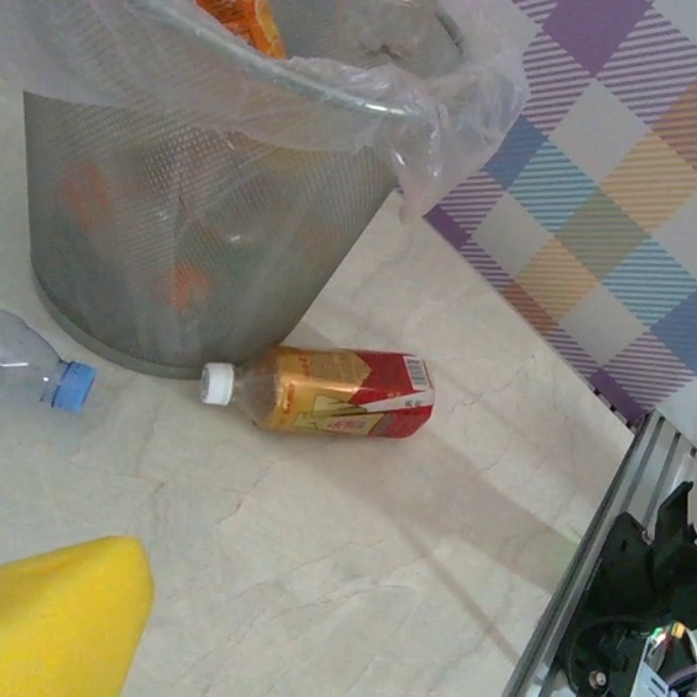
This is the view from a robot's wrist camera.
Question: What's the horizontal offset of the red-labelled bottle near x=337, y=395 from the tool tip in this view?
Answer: 7.1 centimeters left

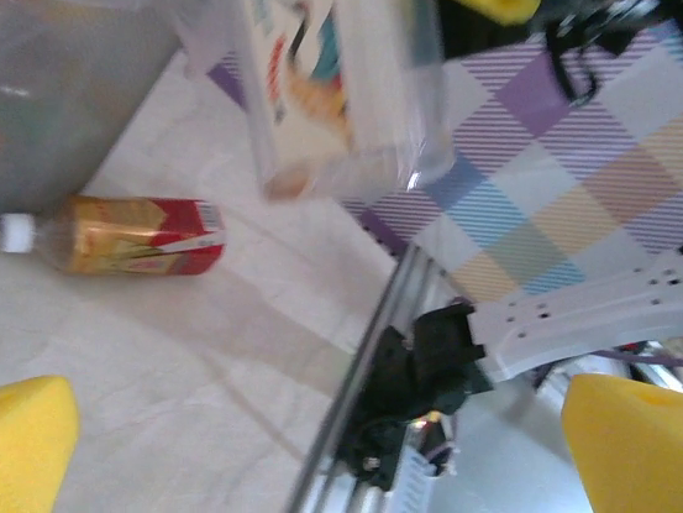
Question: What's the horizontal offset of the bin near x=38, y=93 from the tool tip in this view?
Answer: 17.1 centimeters left

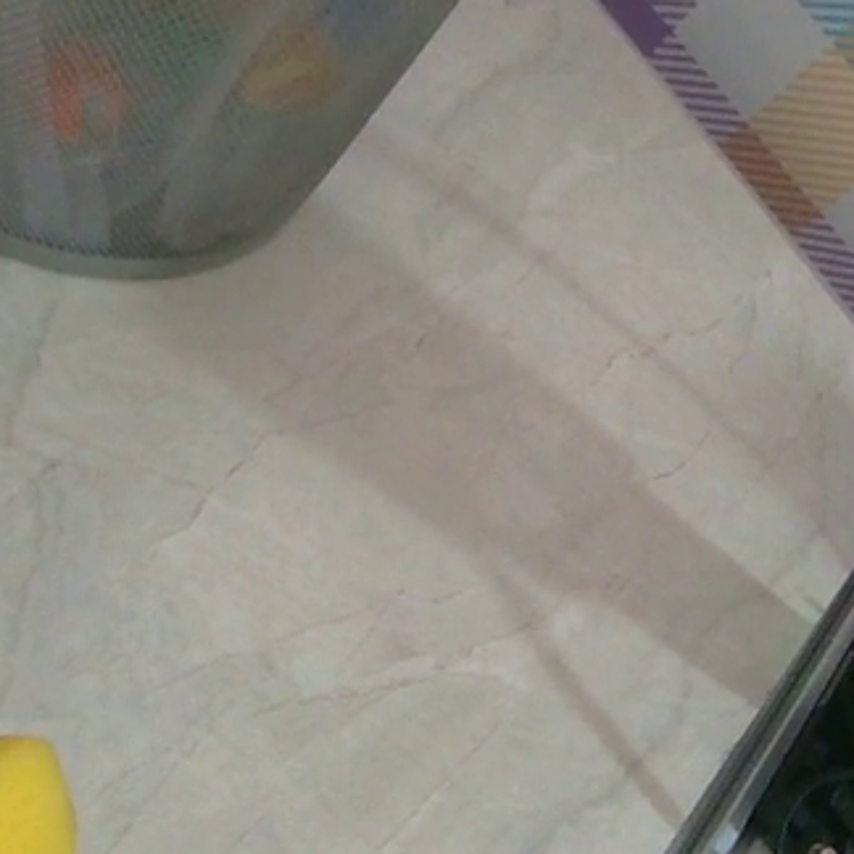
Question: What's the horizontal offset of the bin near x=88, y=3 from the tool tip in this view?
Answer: 14.0 centimeters left

